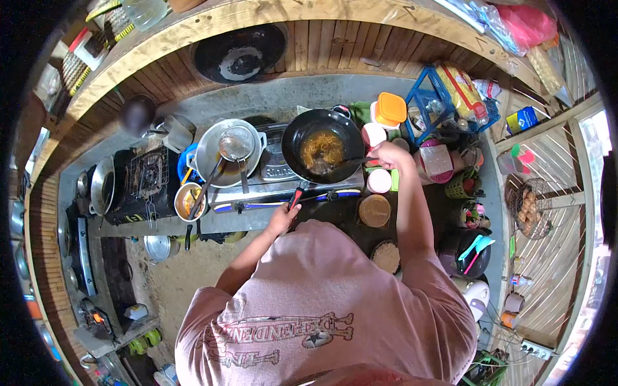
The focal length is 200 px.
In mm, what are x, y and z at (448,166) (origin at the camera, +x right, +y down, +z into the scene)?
(664, -135, 771)

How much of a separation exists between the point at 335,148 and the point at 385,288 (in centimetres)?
64.7

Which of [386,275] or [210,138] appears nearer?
[386,275]

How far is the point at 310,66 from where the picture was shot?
70.4cm

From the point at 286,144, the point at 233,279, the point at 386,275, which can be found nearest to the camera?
the point at 386,275

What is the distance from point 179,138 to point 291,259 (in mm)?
896

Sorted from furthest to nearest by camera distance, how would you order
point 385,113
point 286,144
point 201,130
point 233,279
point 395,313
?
point 201,130
point 385,113
point 286,144
point 233,279
point 395,313

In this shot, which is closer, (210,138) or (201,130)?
(210,138)

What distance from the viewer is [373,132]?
0.900m

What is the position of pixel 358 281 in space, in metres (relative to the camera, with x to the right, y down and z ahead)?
(0.080, 0.144, 0.294)

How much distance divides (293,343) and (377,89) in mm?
1035

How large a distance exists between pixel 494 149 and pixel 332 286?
1104 mm

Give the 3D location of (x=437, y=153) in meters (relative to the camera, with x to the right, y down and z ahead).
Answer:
(0.595, -0.189, 0.774)

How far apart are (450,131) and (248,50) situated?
108.6 centimetres

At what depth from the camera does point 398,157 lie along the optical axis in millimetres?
494

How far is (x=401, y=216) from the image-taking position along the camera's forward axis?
0.477 meters

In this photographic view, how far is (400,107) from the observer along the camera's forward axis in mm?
846

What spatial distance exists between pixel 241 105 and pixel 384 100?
0.705 meters

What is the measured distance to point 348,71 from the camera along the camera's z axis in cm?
73.4

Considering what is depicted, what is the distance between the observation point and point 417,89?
2.613 ft

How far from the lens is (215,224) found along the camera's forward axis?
36.02 inches

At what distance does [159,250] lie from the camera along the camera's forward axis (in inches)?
52.51

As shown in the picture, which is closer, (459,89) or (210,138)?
(459,89)
